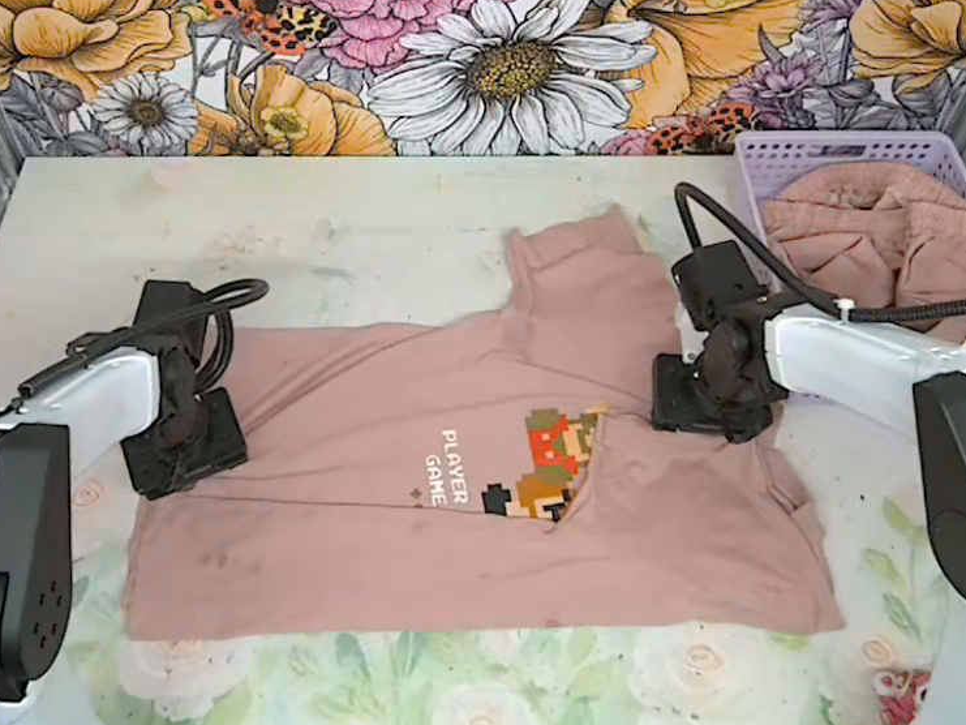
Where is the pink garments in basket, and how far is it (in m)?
(868, 232), 1.074 m
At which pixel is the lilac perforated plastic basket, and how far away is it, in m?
(765, 157), 1.180 m
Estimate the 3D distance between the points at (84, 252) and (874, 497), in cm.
88.5
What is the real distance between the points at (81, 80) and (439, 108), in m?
0.429
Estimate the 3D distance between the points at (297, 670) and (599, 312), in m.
0.468
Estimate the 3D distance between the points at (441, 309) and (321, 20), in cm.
35.3
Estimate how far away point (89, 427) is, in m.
0.601
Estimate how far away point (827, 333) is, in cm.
67.6
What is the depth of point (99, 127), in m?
1.242
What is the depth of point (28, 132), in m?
1.244
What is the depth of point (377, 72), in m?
1.176
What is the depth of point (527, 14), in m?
1.117
